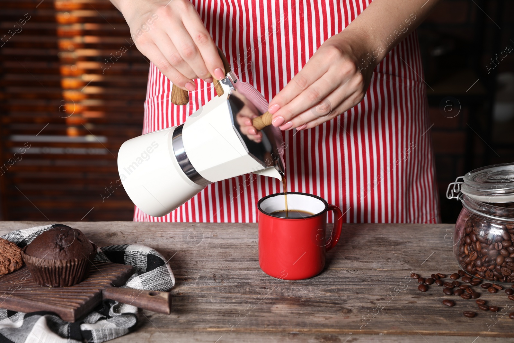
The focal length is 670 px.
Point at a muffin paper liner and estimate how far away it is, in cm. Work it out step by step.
Position in the image: (58, 269)
Edges: (29, 270), (90, 267)
Apparent size = √((90 − 29)² + (270 − 267)²) = 61 px
True size ≈ 6.2 cm
Depth = focal length × true size / apparent size = 670 × 6.2 / 61 = 68.1 cm
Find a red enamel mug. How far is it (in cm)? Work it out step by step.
Position in the image: (295, 235)
Edges: (278, 277), (312, 195)
Apparent size = √((312 − 278)² + (277 − 195)²) = 89 px
True size ≈ 9.6 cm
Depth = focal length × true size / apparent size = 670 × 9.6 / 89 = 72.3 cm
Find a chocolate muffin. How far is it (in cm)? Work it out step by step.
Position in the image: (59, 257)
Edges: (27, 264), (96, 248)
Apparent size = √((96 − 27)² + (264 − 248)²) = 71 px
True size ≈ 7.2 cm
Depth = focal length × true size / apparent size = 670 × 7.2 / 71 = 67.9 cm
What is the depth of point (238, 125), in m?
0.655
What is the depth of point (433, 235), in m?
0.829
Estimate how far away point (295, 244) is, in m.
0.716
